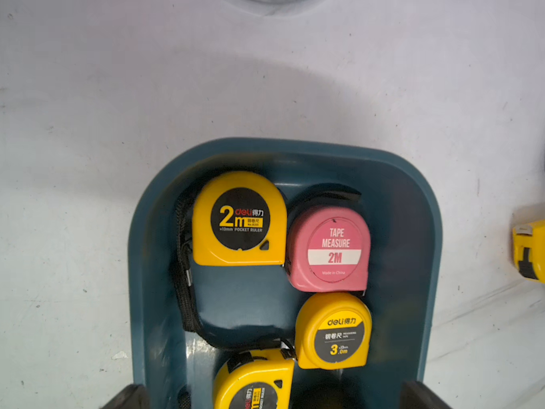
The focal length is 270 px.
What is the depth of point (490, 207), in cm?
24.0
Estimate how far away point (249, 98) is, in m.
0.174
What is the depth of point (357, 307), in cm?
18.8
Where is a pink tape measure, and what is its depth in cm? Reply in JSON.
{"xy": [329, 235], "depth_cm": 18.1}
